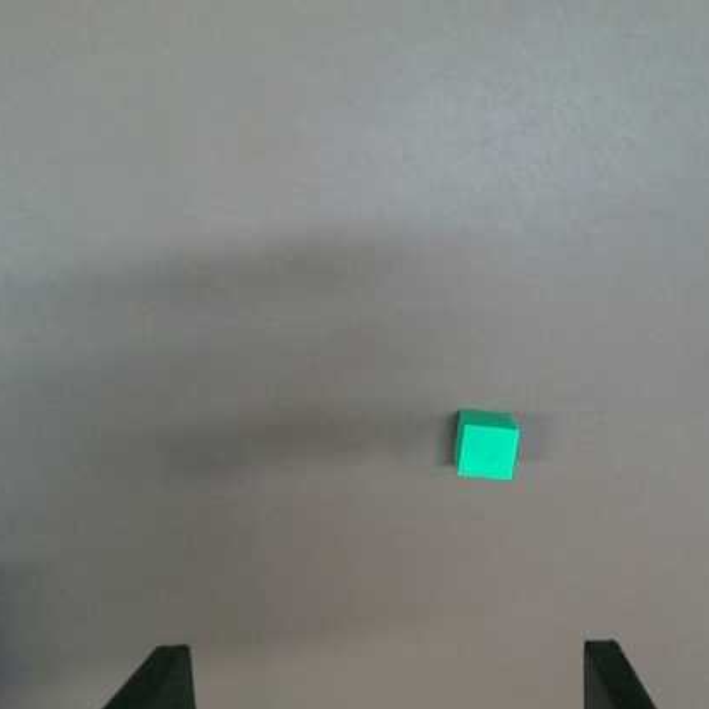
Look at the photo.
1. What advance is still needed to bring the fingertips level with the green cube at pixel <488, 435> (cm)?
Around 26 centimeters to go.
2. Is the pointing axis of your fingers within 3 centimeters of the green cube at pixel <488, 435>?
no
